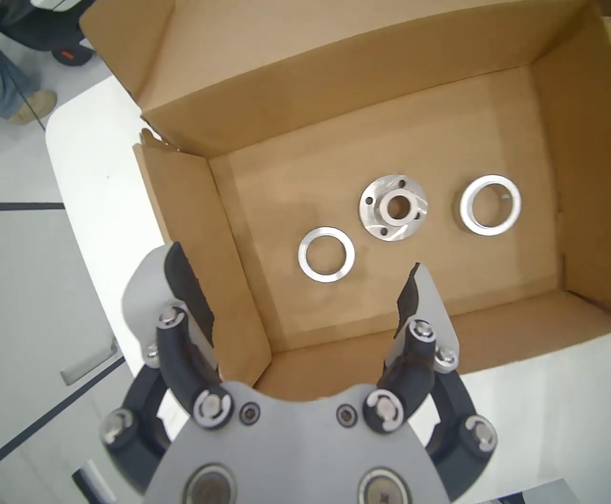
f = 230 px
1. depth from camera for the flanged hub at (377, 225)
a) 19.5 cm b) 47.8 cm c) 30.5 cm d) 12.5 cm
a
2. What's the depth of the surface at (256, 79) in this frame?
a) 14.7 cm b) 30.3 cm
a
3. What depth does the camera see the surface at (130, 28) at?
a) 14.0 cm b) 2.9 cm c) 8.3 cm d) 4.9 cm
a
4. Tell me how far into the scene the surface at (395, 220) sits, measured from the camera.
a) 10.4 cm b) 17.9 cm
b
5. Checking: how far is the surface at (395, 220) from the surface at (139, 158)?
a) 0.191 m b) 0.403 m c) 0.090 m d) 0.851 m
a
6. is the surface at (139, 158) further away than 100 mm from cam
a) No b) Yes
b
